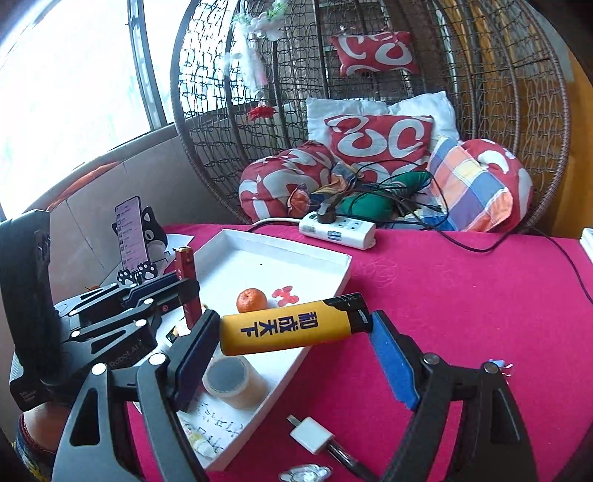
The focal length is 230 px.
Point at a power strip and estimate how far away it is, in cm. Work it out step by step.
Pixel: (337, 228)
Opposite edges: (298, 223), (374, 237)
Size in the image = √((374 − 298)² + (237 − 223)²) = 77 px
Actual size ≈ 13.5 cm
Distance from the camera = focal length × actual size ÷ size in the image = 230 × 13.5 ÷ 77 = 40.3 cm
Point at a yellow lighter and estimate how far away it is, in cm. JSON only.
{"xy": [292, 326], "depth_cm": 11.0}
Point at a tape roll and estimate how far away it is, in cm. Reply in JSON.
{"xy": [230, 380], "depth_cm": 18.3}
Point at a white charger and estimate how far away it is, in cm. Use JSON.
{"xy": [311, 434], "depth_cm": 14.8}
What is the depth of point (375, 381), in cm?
19.6
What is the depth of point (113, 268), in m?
0.47
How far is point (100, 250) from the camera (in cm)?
43.0
